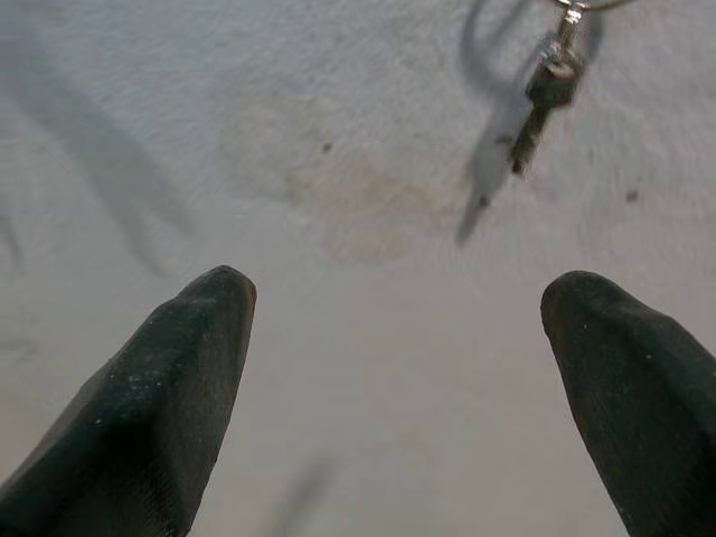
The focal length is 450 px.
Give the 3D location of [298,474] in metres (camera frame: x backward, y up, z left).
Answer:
(-0.316, -0.153, 0.041)

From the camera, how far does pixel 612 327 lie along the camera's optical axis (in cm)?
7.7

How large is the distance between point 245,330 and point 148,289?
0.534 feet

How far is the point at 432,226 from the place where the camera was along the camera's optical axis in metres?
0.184

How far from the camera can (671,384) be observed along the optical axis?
6.3 cm

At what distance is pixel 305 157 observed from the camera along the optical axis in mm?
177

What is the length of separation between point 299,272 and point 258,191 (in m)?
0.043

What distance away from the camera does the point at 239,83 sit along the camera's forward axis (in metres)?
0.164

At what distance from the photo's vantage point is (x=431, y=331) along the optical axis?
0.215 m

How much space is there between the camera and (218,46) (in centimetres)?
15.8

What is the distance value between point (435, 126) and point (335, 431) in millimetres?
196

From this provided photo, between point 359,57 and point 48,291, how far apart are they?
22.1 centimetres

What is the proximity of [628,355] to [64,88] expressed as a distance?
207 millimetres

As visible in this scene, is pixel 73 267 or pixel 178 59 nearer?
pixel 178 59

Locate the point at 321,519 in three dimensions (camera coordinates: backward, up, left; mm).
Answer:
(-348, -204, 27)

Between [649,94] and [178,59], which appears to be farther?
[178,59]

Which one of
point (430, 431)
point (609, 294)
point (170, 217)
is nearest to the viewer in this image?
point (609, 294)

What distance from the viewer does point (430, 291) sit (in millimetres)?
202

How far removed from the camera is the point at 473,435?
249mm

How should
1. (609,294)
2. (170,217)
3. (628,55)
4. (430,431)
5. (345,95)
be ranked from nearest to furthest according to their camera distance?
(609,294) → (628,55) → (345,95) → (170,217) → (430,431)

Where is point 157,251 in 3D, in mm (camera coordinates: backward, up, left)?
(-220, 2, 97)

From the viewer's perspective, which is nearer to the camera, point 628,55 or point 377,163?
point 628,55

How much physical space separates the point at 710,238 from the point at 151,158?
0.711 ft
